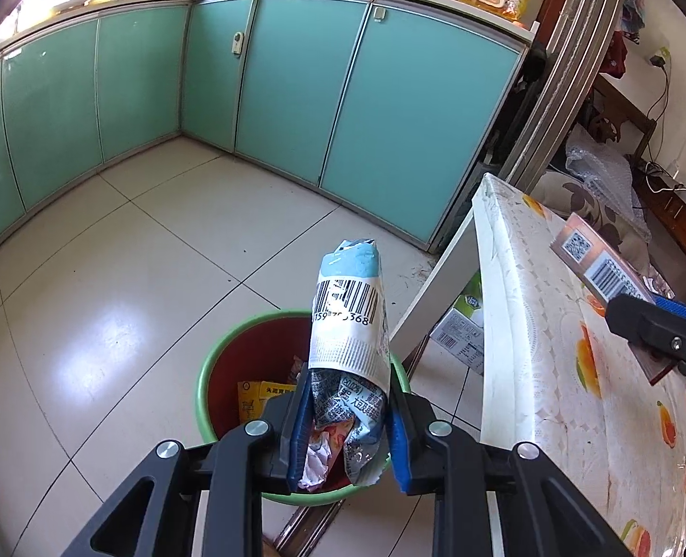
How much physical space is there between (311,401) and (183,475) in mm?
49

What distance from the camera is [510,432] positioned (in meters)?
0.123

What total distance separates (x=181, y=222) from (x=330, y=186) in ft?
1.626

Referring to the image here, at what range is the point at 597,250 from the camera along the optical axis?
0.094m

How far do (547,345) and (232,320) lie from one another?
599 millimetres

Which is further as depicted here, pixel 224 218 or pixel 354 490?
pixel 224 218

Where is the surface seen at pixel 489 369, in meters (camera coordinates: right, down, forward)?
(0.101, 0.061, 0.178)

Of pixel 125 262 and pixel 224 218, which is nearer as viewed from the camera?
pixel 125 262

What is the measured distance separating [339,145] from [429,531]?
1024mm

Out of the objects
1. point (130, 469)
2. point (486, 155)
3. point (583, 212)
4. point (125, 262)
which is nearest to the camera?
point (130, 469)

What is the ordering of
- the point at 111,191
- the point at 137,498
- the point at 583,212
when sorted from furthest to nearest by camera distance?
1. the point at 111,191
2. the point at 583,212
3. the point at 137,498

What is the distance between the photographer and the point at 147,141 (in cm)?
101.9

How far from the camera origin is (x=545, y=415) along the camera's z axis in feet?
0.374

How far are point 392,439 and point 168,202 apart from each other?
100.3 centimetres

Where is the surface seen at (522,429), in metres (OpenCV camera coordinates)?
(0.092, 0.076, 0.116)

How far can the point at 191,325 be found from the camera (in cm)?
57.6

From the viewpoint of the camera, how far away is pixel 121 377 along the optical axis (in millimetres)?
450

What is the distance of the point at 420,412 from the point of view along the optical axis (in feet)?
0.277

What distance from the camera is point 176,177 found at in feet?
3.058

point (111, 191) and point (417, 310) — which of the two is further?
point (111, 191)

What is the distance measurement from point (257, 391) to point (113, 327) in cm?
42.4

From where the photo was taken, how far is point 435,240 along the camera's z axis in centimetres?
89.0

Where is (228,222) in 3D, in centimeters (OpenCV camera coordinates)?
(-34.1, -17.2, 82.7)
